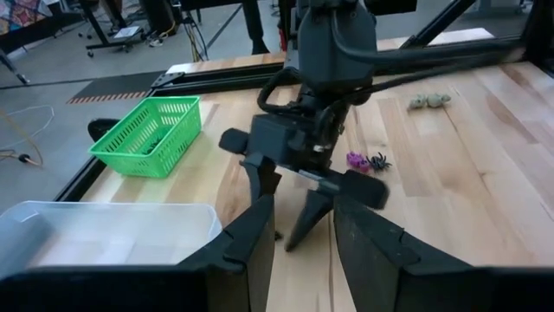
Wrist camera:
Relative to where the hand is now, is the small black spider @ (379,165) left or right? Answer: right
How far should I advance the hand so its fingertips are level with the small black spider @ (379,165)? Give it in centimeters. Answer: roughly 23.9 centimeters
